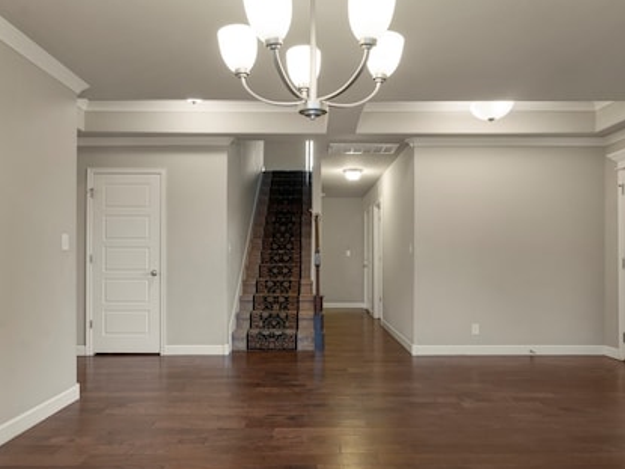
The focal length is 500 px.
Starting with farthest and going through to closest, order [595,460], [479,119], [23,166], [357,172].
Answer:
[357,172]
[479,119]
[23,166]
[595,460]

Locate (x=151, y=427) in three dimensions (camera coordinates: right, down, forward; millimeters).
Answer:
(-1057, 1267, 3234)

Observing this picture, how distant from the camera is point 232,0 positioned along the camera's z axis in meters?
2.74

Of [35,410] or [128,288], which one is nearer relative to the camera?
[35,410]

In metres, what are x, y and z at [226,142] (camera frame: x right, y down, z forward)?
(-0.95, -1.01, 5.59)

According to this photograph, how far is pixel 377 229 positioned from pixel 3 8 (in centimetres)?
687

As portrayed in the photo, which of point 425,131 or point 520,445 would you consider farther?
point 425,131

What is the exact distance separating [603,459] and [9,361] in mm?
3488

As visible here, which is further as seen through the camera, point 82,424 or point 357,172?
point 357,172

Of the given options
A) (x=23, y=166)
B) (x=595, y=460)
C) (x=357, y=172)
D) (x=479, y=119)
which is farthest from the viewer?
(x=357, y=172)

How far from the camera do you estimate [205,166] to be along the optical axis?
5.70 m

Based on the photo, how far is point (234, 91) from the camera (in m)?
4.19

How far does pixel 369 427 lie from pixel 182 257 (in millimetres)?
3223

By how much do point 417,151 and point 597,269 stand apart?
7.94 feet

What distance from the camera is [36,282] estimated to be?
3.30 meters

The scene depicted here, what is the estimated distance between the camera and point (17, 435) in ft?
9.97

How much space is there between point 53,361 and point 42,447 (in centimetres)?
75

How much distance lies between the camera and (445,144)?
569cm

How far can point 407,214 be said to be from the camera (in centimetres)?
621

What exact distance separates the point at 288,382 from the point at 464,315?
7.68ft

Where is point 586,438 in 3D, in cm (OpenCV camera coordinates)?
(170, 126, 304)

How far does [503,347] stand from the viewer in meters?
5.61

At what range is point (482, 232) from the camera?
5.69 m
